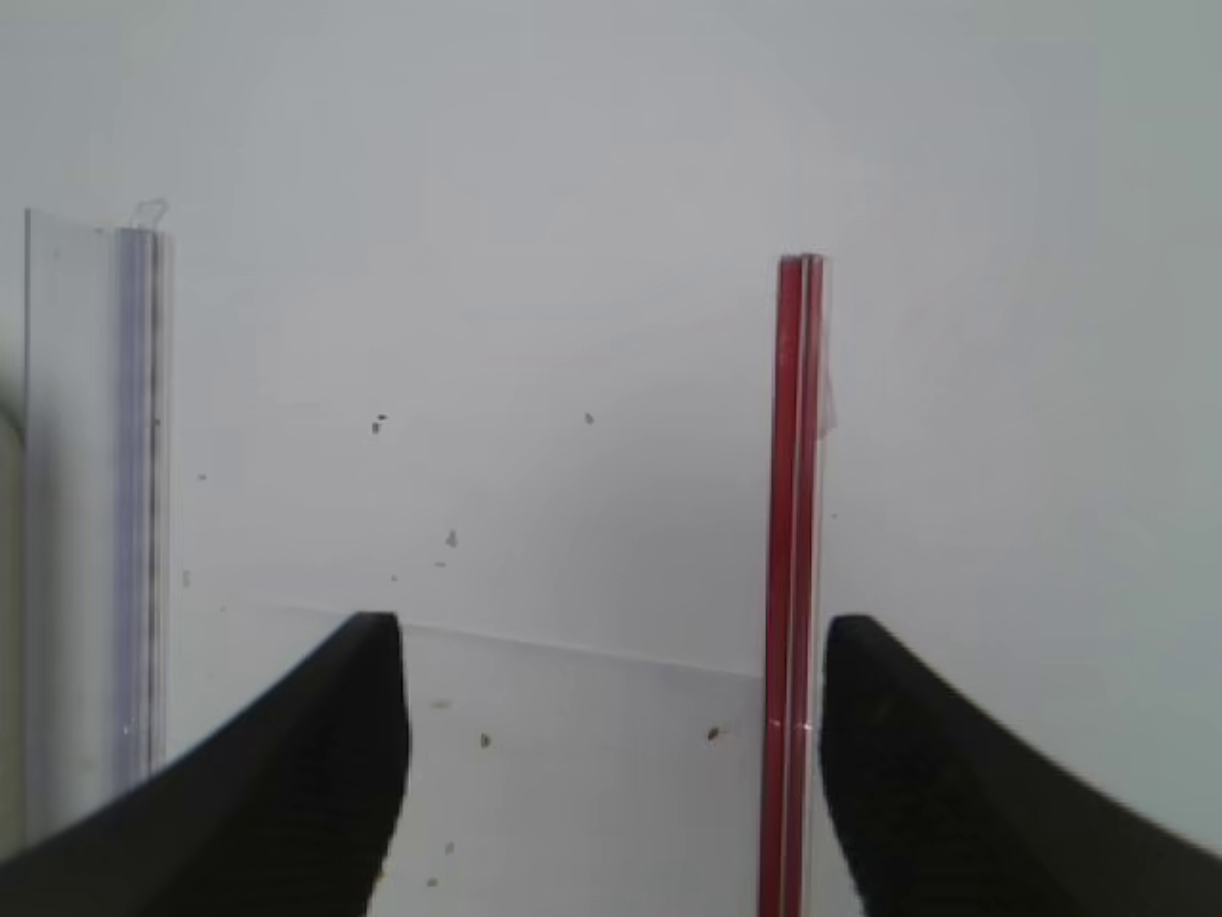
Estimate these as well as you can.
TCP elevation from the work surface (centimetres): 11.2
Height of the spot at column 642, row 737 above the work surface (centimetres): 0.0
